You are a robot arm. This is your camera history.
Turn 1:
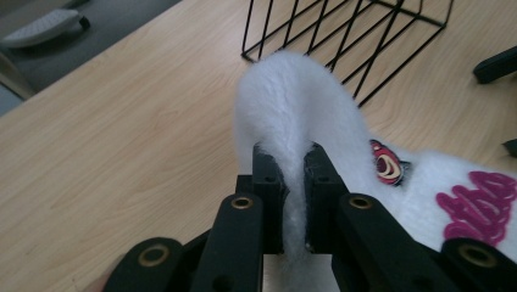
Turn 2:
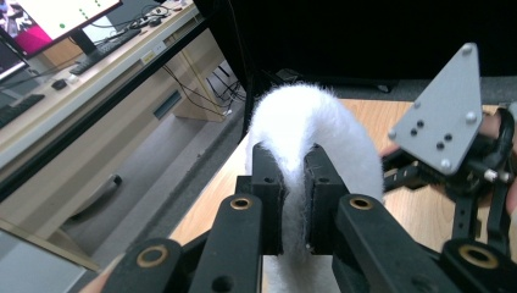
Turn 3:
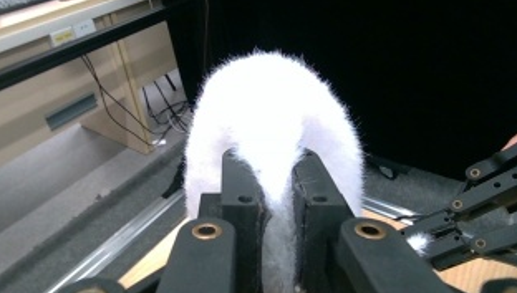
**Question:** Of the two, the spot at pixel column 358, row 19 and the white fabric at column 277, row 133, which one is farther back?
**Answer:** the spot at pixel column 358, row 19

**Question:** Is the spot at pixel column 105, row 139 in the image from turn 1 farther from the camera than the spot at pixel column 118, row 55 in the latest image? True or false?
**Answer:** false

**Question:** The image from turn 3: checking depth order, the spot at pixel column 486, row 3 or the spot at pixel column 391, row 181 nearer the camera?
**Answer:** the spot at pixel column 486, row 3

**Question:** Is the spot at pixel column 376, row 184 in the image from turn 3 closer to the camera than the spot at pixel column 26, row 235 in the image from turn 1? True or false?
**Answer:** false

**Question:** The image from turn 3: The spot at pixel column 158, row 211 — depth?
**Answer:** approx. 134.3 centimeters

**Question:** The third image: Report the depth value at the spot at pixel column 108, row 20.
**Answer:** approx. 126.8 centimeters

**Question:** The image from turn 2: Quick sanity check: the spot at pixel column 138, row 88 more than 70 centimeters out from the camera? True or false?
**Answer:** true

